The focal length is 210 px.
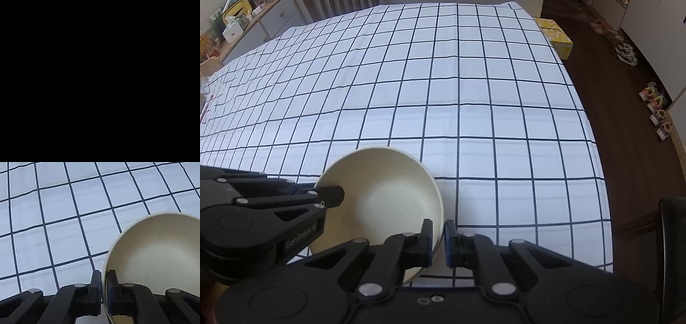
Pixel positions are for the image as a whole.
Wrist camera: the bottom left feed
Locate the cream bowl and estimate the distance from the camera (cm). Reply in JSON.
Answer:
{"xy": [170, 259], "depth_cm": 17.6}

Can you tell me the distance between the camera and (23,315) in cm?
7.3

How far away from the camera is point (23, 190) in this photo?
0.23 m

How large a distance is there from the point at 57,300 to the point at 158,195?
7.36 inches

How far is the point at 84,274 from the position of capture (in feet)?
0.65

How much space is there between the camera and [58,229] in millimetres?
214

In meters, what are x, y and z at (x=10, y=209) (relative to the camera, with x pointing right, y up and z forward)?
(-0.102, 0.037, 0.220)

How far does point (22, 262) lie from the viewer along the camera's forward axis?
19.9 cm

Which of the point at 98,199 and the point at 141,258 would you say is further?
the point at 98,199

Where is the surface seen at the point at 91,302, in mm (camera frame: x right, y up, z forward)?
(-4, -30, 102)

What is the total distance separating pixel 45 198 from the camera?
227 millimetres

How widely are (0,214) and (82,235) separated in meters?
0.10

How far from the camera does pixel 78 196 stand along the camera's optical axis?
0.23 metres

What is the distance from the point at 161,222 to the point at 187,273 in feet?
0.17

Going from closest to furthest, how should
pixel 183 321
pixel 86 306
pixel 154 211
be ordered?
pixel 183 321
pixel 86 306
pixel 154 211

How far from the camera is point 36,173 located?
23.9cm

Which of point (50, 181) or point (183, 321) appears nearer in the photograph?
point (183, 321)

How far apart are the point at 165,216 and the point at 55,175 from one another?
0.476ft
